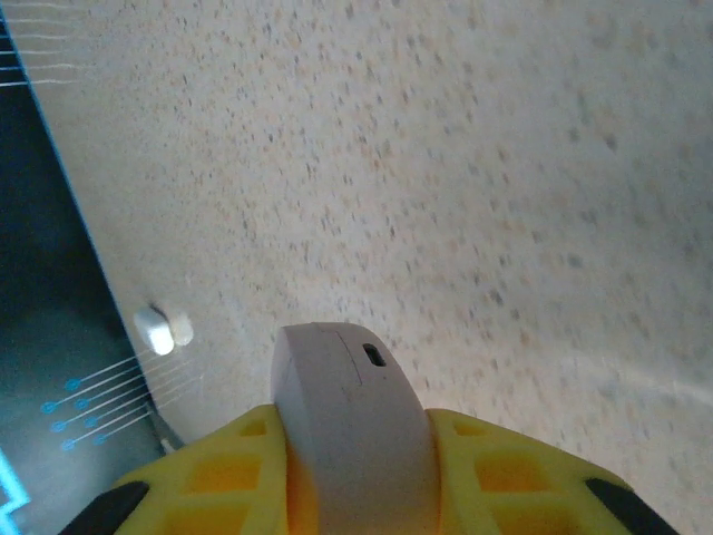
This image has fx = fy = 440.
Looking at this photo, what's the depth of pixel (613, 29)? -> About 9.0 cm.
From this vantage point, how far off is pixel (576, 138)? -> 10.3 cm, roughly.
In three-dimensional space, how far apart are pixel (576, 138) and pixel (530, 414)? -> 8.8 cm or so.
